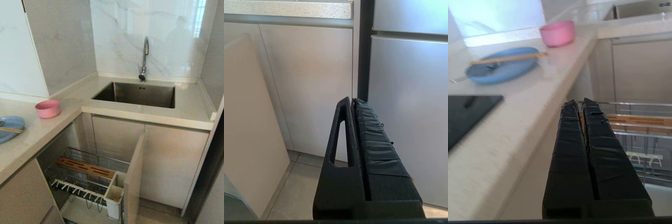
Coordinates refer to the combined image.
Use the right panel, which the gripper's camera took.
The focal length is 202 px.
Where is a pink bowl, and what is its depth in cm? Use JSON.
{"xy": [557, 32], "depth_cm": 61.3}
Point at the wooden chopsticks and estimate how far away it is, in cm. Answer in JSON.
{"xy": [509, 58], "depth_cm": 53.7}
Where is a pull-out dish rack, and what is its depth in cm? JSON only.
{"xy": [642, 105], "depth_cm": 87.3}
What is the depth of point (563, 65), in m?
0.502
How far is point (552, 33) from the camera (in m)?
0.617
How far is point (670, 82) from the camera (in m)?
0.775
